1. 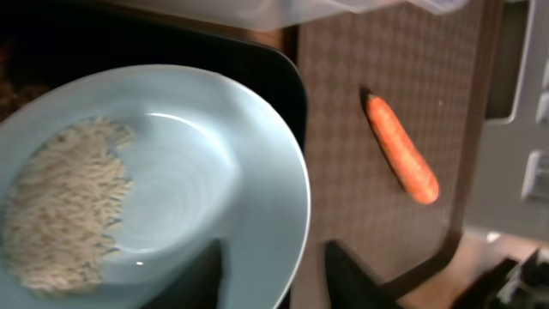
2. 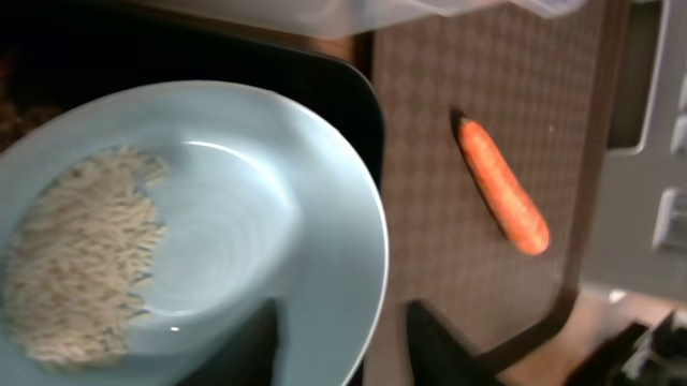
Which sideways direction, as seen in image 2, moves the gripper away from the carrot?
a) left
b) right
a
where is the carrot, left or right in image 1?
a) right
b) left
a
